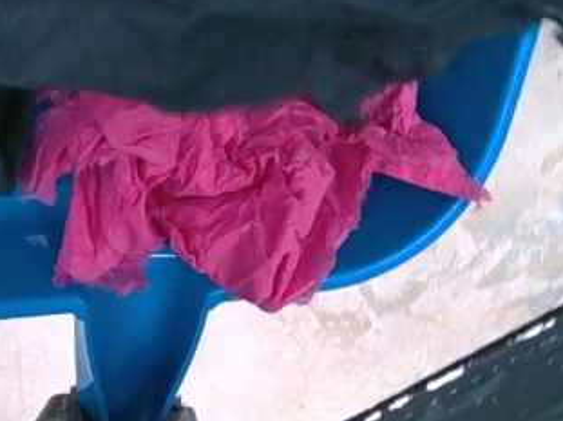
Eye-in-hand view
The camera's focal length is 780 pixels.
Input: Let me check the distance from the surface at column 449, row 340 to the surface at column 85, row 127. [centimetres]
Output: That's roughly 28.2 cm.
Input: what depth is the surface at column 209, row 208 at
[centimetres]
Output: 10.8 cm from the camera.
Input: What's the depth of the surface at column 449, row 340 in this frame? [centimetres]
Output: The camera is 35.4 cm from the surface at column 449, row 340.
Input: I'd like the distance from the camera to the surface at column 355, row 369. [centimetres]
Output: About 34.4 cm from the camera.
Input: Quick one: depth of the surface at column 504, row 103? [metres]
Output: Its depth is about 0.127 m.
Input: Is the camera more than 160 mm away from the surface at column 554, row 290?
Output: Yes
